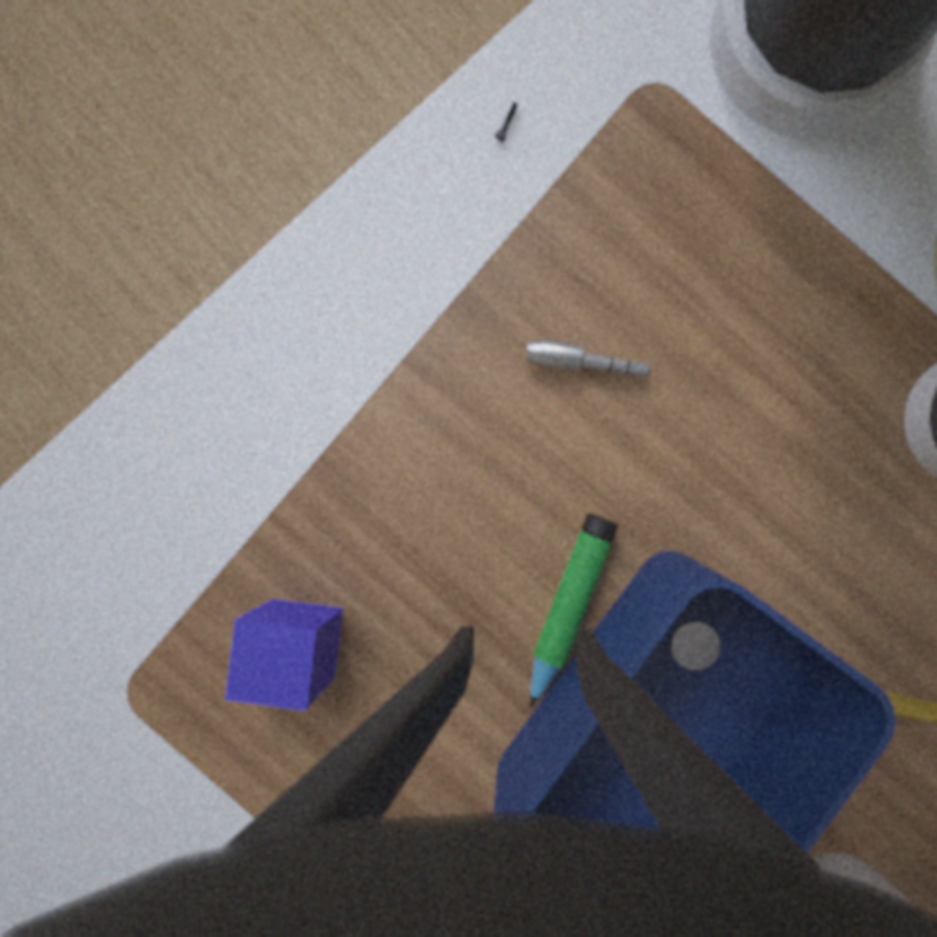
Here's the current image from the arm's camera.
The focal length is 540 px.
Which of the cube or the bolt is nearest the gripper's fingertips? Reply in plain English.
Should be the cube.
Which of the marker at pixel (570,600) or the coin is nearest the gripper's fingertips? Reply in plain English.
Should be the marker.
For the gripper to line up with the plug, what vertical move in the gripper's own frame is needed? A rough figure will do. Reply in plain English.
9 centimetres up in the tool frame.
Tell me the along-axis distance from the gripper's tips to the bin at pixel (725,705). A rough figure will do. Reply in plain English.
10 centimetres forward.
